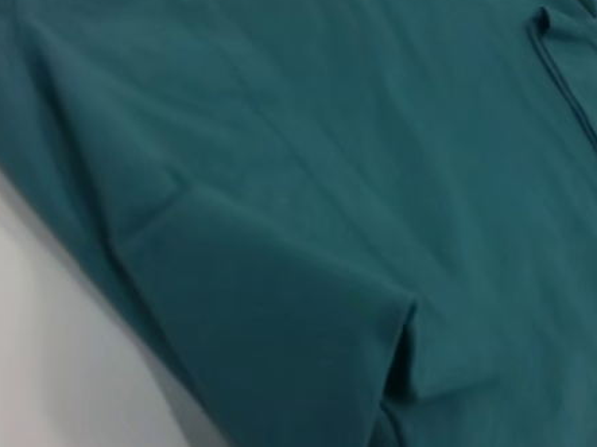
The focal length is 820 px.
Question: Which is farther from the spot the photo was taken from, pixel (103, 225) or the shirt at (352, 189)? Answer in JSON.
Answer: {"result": "shirt at (352, 189)"}

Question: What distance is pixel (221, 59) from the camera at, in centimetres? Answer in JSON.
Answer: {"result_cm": 32.2}

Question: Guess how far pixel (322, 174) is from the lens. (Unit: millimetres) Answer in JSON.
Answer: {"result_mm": 303}

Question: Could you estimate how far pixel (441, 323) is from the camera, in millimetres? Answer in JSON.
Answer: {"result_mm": 278}

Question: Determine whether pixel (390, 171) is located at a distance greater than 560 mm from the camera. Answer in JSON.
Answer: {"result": false}

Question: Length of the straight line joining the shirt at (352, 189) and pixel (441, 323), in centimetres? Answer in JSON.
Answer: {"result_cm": 6.2}

